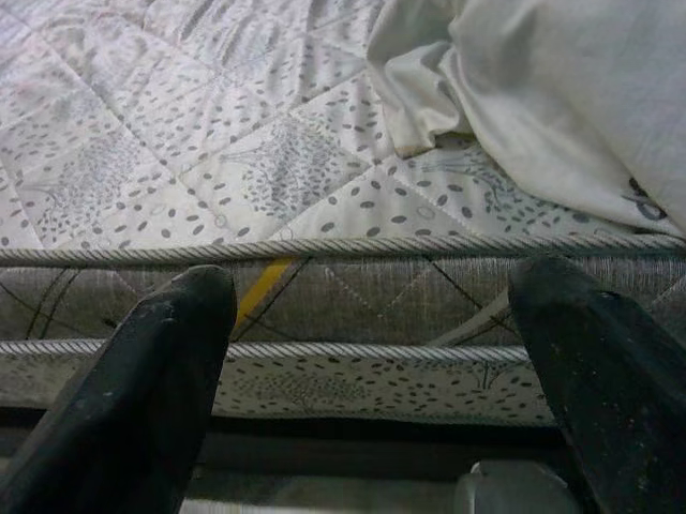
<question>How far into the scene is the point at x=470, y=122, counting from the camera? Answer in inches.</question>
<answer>10.8 inches.</answer>
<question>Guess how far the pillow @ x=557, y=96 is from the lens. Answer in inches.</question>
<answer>9.1 inches.</answer>
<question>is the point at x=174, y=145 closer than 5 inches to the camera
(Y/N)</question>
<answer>N.</answer>
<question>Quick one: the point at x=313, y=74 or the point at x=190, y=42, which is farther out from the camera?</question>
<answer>The point at x=190, y=42.</answer>
